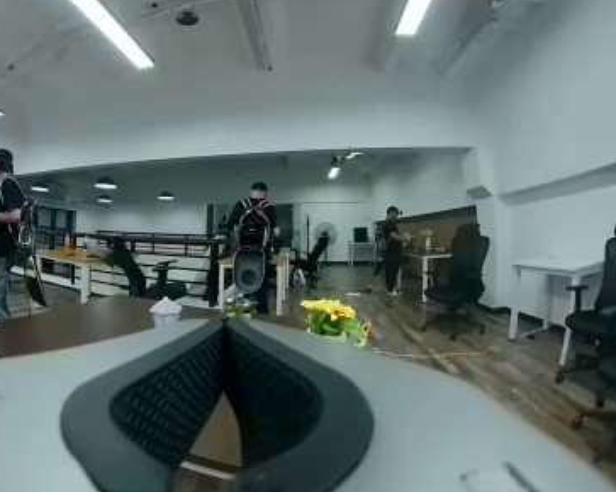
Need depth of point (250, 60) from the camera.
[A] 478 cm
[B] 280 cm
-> [B] 280 cm
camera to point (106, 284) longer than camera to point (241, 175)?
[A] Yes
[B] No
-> [B] No
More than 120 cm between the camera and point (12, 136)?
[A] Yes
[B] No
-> [A] Yes
